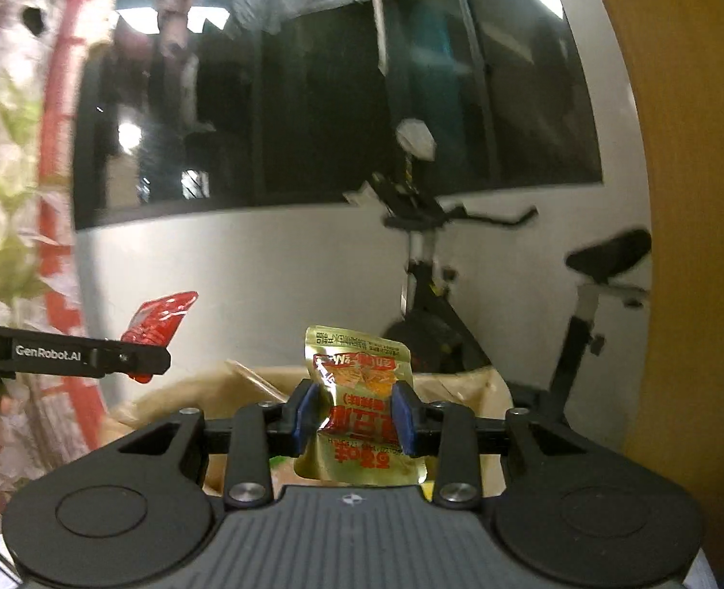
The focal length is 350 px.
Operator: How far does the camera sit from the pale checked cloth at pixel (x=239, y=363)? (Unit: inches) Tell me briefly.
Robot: I can't find the pale checked cloth in this picture.
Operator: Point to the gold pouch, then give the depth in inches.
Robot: (x=357, y=368), 5.4 in
